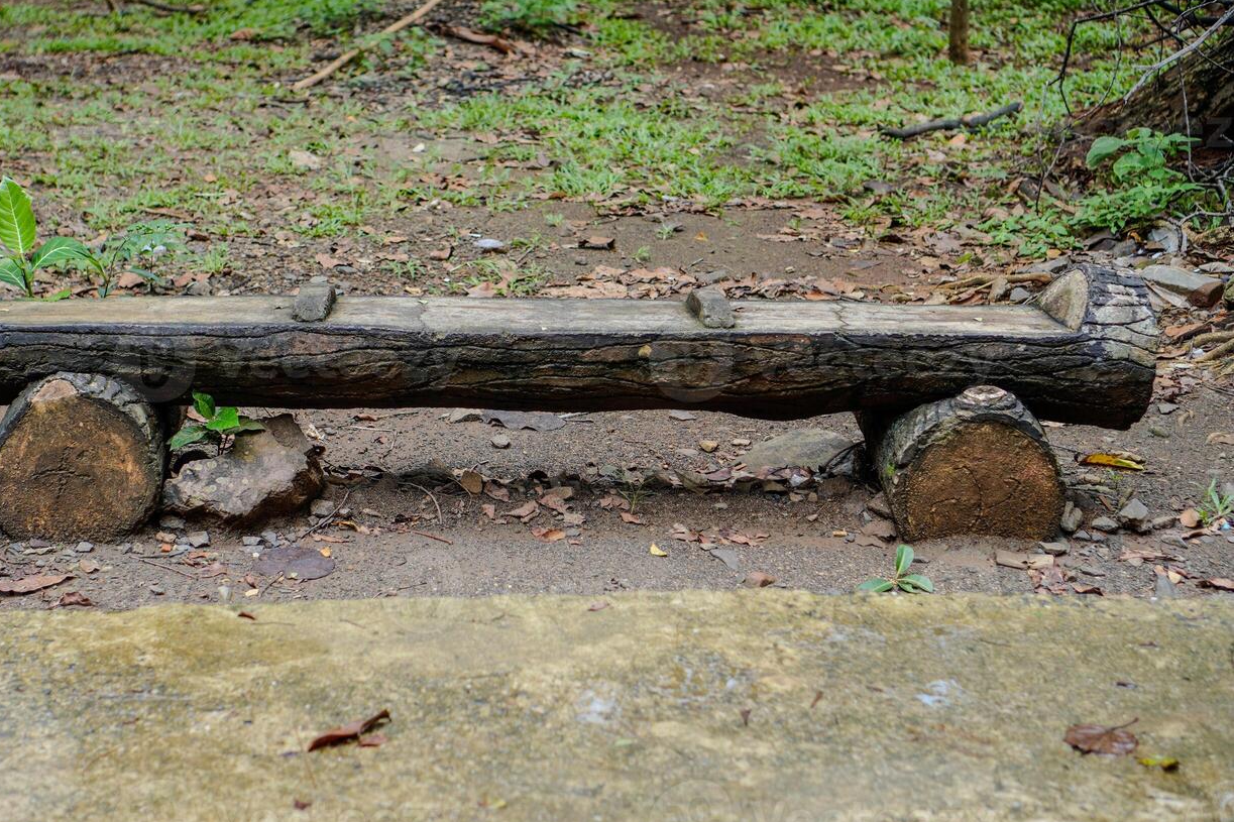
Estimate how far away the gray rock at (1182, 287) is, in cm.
555.9
